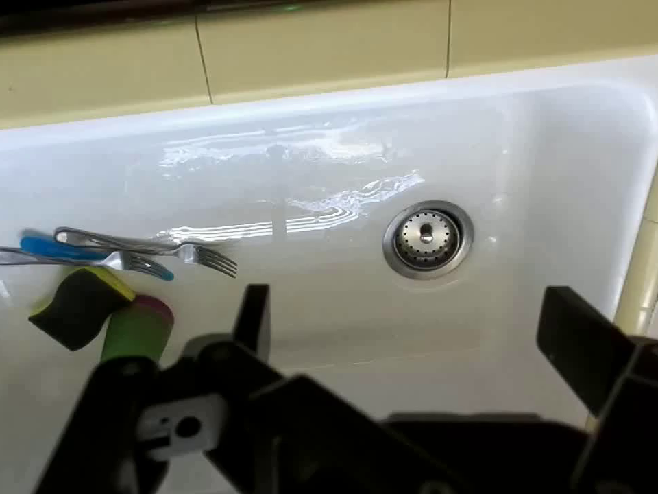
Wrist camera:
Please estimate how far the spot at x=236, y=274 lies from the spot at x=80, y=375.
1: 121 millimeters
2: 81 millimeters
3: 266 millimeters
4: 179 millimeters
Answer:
3
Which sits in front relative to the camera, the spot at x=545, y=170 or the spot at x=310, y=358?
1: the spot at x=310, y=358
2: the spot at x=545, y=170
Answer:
2
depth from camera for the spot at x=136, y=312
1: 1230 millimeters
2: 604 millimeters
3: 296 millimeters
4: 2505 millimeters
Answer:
2
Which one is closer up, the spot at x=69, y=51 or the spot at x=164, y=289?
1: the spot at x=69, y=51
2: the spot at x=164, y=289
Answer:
1
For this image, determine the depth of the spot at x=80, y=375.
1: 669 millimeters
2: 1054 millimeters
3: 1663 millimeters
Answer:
1
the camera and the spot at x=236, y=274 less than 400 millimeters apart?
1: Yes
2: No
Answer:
2
